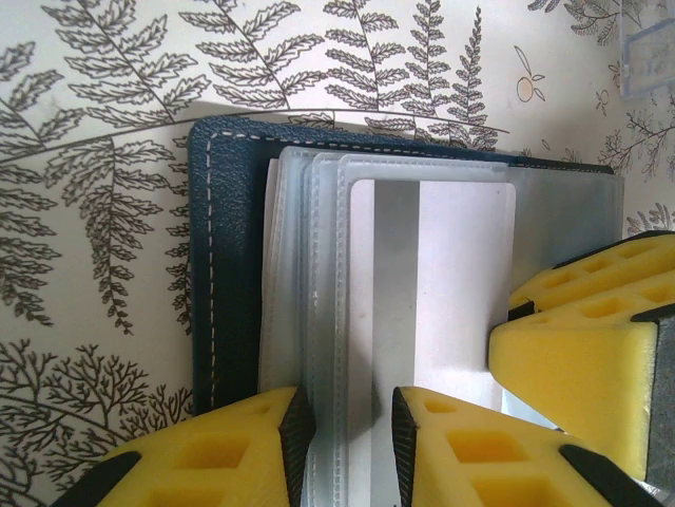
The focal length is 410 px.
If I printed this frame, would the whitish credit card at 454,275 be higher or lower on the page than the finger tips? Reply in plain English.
In the frame, the whitish credit card at 454,275 appears higher than the finger tips.

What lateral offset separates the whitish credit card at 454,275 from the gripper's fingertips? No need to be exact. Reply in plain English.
Around 1 inch right.

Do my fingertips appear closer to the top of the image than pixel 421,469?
Yes.

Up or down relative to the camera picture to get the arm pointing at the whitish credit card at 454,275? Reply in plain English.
Go up.

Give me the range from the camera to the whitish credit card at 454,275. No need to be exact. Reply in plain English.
The camera is 4 inches from the whitish credit card at 454,275.

